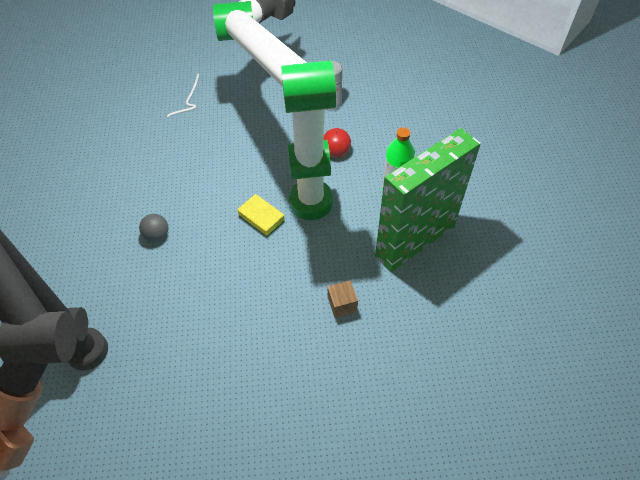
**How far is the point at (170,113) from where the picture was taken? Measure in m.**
The depth of the point at (170,113) is 1.58 metres.

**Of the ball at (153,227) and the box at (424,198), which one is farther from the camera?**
From the camera's viewpoint, the farther of the box at (424,198) and the ball at (153,227) is the ball.

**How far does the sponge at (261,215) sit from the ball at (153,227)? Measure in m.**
In the real scene, the ball at (153,227) and the sponge at (261,215) are separated by 0.25 metres, point to point.

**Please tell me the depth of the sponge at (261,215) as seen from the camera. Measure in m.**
Relative to the camera, the sponge at (261,215) sits at a depth of 1.35 metres.

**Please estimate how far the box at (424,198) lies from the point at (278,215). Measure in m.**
The direct distance between the box at (424,198) and the point at (278,215) works out to 0.38 metres.

